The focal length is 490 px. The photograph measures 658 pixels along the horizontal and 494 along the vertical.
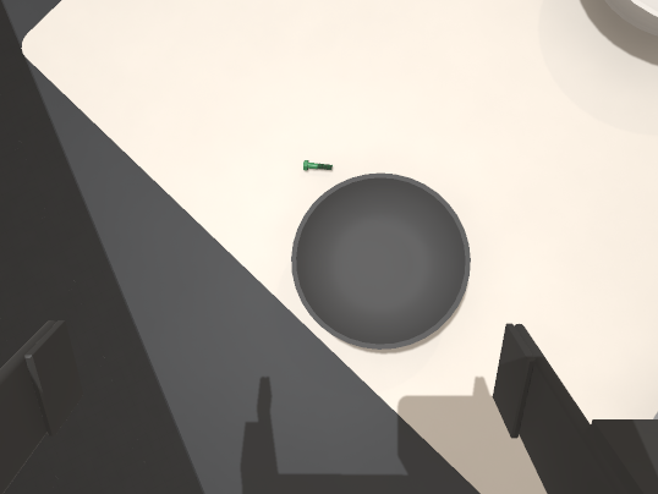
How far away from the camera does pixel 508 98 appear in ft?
1.074

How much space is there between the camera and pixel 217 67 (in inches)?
13.74

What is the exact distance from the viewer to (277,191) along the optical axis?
32.9 cm

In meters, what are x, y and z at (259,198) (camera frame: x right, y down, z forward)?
(-0.046, -0.032, 0.329)

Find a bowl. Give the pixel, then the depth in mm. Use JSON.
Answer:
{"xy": [380, 261], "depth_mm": 310}

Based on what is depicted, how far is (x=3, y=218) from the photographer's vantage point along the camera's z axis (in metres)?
1.315

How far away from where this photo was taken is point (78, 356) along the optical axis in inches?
48.42

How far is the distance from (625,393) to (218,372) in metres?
0.248

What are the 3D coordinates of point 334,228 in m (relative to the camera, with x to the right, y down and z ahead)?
(0.003, -0.012, 0.313)

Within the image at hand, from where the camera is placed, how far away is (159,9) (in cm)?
36.1

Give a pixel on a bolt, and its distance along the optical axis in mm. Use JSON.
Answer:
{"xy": [316, 165], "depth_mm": 325}

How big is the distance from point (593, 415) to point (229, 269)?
9.50 inches

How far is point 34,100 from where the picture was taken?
4.498ft

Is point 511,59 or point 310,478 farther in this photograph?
point 511,59

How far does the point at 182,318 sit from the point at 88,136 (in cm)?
14.7

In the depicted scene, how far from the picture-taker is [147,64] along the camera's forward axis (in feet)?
1.161

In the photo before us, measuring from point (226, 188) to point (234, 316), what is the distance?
0.085 metres

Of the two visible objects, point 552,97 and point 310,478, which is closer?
point 310,478
